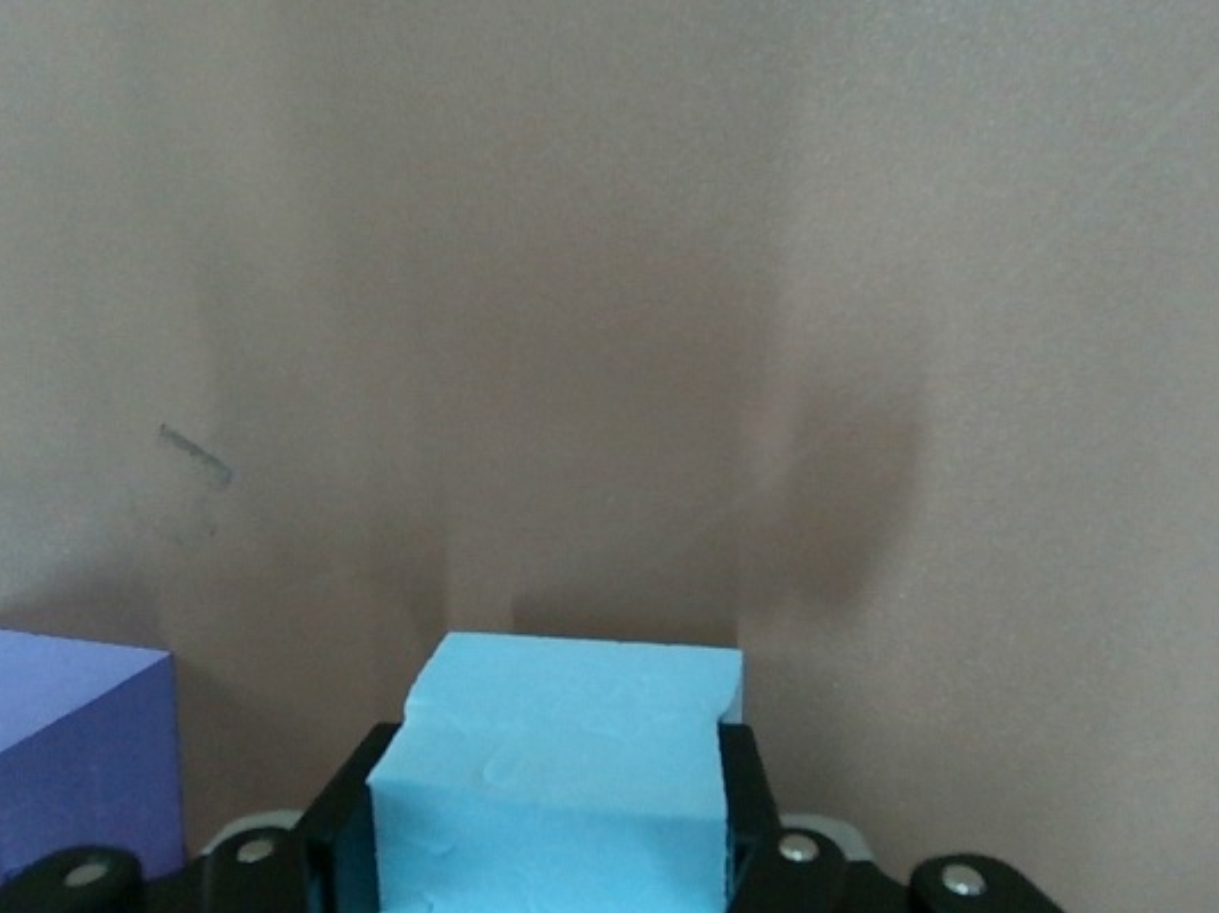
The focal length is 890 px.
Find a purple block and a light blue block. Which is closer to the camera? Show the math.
Purple block: at (26, 747), depth ≈ 17.0 cm
Light blue block: at (549, 781), depth ≈ 13.0 cm
Comparison: 13.0 < 17.0
Answer: light blue block
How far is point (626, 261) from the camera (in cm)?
17.3
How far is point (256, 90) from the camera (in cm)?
17.9
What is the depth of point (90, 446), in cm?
20.2
